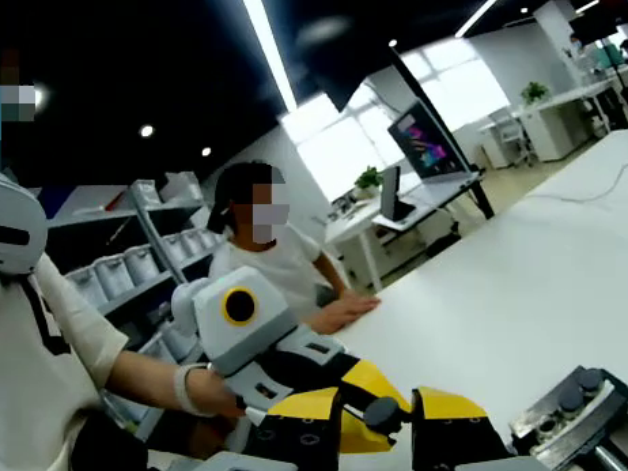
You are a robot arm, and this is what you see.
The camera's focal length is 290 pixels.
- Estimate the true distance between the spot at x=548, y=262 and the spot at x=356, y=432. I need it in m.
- 0.42 m
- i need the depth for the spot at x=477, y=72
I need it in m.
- 3.69 m
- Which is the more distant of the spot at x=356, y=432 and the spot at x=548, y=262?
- The spot at x=548, y=262
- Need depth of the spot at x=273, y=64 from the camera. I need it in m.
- 2.36 m
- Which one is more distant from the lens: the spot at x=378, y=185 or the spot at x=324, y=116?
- The spot at x=324, y=116
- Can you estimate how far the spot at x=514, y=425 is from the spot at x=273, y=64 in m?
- 2.88 m
